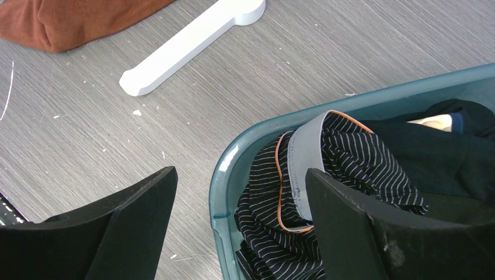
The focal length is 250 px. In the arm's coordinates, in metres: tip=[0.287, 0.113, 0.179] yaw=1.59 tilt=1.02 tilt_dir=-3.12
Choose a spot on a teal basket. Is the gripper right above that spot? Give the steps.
Teal basket: pixel (225, 175)
Going straight down, the gripper lands at: (240, 176)
Error right in the picture ≈ -0.014 m
Error up in the picture ≈ 0.000 m
Picture right, in the arm's axes = (cos(yaw), sin(yaw)) = (cos(1.59), sin(1.59)) = (-0.019, 1.000)
Picture up, in the arm's axes = (-sin(yaw), cos(yaw)) = (-1.000, -0.019)
Move = error right × picture right + error up × picture up = -0.014 × (-0.019, 1.000) + 0.000 × (-1.000, -0.019) = (0.000, -0.014) m
Goal = tip + move = (0.287, 0.113) + (0.000, -0.014) = (0.287, 0.099) m
Distance to move = √(0.000² + (-0.014)²) = 0.014 m
Lined up (within 0.02 m)? 0.014 < 0.02, so yes
